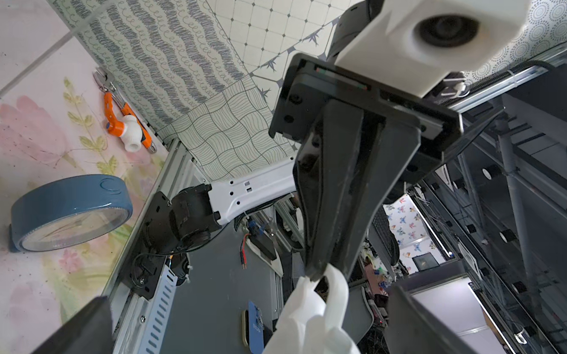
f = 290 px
**Taking depth into account, what's the distance between point (x=236, y=202) and point (x=86, y=293)?
[1] 42.9 cm [2] 23.7 cm**
2

**Has point (x=86, y=293) got more than 86 cm of space between it and the camera?
[1] No [2] Yes**
1

**is point (x=236, y=202) further away than 100 cm from cam
[1] No [2] Yes**
1

**Point (x=224, y=4) to point (x=141, y=295), how far?
[1] 26.3 cm [2] 12.5 cm [3] 55.6 cm [4] 5.9 cm**
3

**what depth is point (x=224, y=4) at
[1] 29.6 cm [2] 59.0 cm**
2

**Estimate the camera's range to point (x=141, y=295).
[1] 72.6 cm [2] 44.7 cm [3] 118.0 cm [4] 191.9 cm**
2

**i need the depth for point (x=332, y=73)
[1] 16.0 cm [2] 8.5 cm**
1

